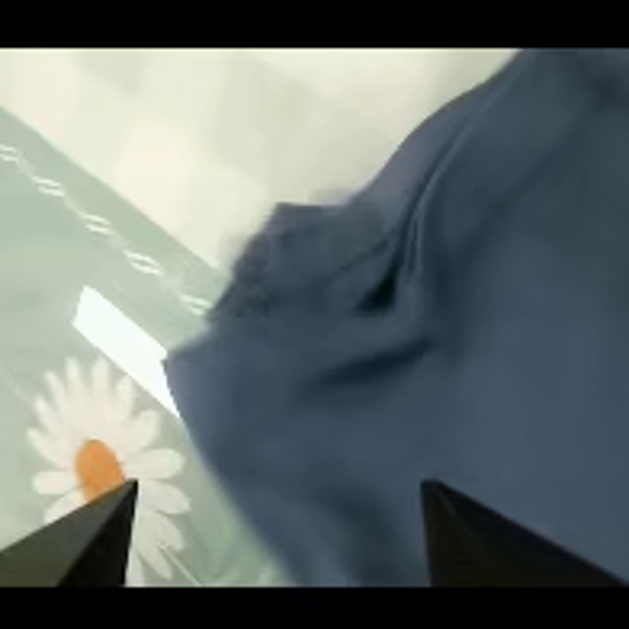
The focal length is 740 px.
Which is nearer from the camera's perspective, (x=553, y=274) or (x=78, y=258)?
(x=553, y=274)

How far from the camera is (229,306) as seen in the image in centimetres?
32.7

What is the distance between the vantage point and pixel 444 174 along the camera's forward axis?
25.9 centimetres

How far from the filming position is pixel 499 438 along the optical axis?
26.4 centimetres

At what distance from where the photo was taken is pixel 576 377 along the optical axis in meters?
0.246

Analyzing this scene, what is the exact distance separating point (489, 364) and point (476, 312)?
19 millimetres

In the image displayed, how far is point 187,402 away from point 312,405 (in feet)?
0.238

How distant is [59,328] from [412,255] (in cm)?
22.5

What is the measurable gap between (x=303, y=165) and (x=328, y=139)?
0.016 meters

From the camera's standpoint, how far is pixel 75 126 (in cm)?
37.9

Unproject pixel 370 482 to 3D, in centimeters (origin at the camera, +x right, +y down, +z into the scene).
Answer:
(2.3, 6.8, 29.7)

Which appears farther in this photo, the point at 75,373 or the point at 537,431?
the point at 75,373

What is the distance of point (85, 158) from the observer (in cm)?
37.7

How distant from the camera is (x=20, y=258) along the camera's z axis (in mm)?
420

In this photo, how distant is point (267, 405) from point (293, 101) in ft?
0.415

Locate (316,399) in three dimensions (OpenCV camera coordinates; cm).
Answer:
(0.1, 3.5, 30.5)

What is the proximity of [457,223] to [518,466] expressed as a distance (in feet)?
0.289

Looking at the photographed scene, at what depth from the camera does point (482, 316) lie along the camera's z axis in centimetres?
26.4

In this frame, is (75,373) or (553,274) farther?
(75,373)

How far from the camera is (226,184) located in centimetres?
32.3

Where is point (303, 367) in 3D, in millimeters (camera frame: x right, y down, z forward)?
(-5, 22, 302)
